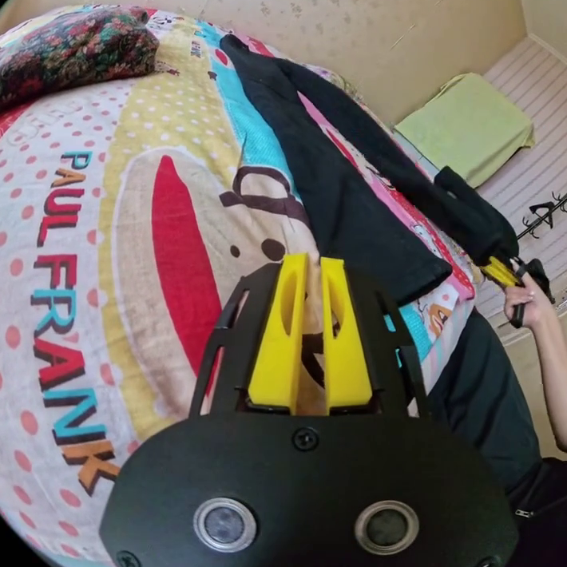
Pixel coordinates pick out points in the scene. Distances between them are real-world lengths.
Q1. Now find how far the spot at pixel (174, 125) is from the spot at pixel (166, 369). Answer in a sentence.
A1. The distance separating the spot at pixel (166, 369) and the spot at pixel (174, 125) is roughly 0.236 m.

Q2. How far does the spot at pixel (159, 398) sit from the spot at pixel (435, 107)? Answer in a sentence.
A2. The direct distance between the spot at pixel (435, 107) and the spot at pixel (159, 398) works out to 2.924 m.

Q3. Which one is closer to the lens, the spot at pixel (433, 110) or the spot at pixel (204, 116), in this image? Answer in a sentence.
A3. Looking at the spot at pixel (433, 110) and the spot at pixel (204, 116), what sits nearer the lens is the spot at pixel (204, 116).

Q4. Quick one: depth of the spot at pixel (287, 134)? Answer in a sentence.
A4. The distance between the lens and the spot at pixel (287, 134) is 0.289 m.

